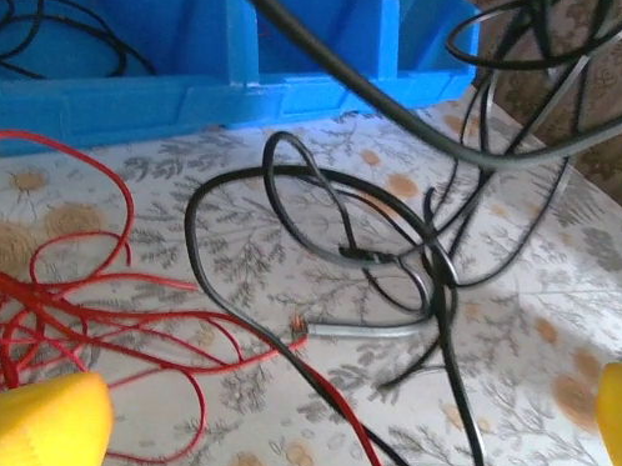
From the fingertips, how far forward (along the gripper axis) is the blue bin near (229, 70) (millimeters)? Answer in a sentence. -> That'd be 256 millimeters.
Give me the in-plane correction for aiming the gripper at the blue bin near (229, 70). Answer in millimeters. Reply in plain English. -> Needs 77 millimeters left and 18 millimeters up to point at the blue bin near (229, 70).
